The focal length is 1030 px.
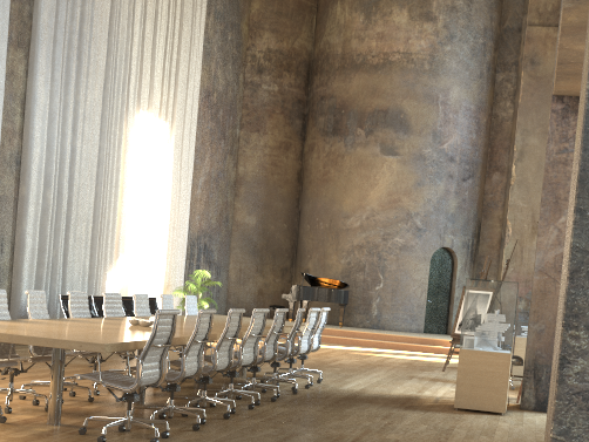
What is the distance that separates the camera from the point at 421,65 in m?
26.9

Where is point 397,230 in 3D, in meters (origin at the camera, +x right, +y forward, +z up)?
(2.64, 26.59, -0.25)

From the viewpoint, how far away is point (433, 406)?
12.1 meters

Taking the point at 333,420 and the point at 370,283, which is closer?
the point at 333,420

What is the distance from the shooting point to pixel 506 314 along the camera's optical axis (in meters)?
50.7

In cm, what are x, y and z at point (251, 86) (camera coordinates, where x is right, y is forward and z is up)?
(-113, 2805, 352)

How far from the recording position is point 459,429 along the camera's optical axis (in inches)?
396

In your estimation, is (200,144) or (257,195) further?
(257,195)

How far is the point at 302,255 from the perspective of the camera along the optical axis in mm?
28203

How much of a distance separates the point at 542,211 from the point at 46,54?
844 centimetres

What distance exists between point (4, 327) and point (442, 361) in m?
14.0

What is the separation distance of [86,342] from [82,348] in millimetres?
49

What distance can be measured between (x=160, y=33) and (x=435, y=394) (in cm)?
1092

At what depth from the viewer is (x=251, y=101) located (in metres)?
28.0

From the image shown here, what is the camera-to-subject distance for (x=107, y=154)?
1912cm

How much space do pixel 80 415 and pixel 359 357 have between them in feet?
38.3

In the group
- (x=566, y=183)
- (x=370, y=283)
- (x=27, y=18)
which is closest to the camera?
(x=566, y=183)

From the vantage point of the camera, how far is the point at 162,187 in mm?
22019

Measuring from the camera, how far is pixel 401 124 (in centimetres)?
2675

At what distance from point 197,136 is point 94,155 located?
6114 mm

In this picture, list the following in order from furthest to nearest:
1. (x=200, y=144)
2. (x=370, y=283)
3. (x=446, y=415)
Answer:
(x=370, y=283), (x=200, y=144), (x=446, y=415)

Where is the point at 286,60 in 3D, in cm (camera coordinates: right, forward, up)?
(-20, 2854, 427)

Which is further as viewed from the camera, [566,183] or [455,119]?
[455,119]
